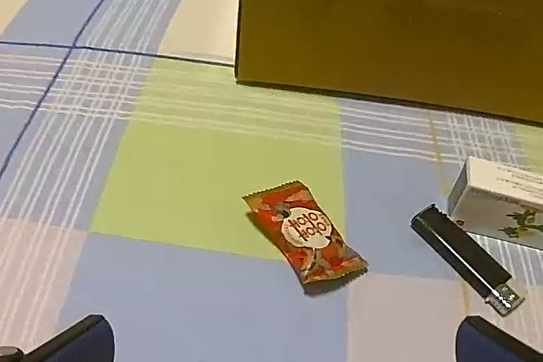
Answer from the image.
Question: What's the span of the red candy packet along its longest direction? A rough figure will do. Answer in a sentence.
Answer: It's 6 cm long.

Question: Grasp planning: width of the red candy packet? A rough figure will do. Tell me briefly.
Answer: Something like 3 cm.

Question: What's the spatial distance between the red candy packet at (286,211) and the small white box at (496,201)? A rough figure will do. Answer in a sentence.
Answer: My estimate is 12 cm.

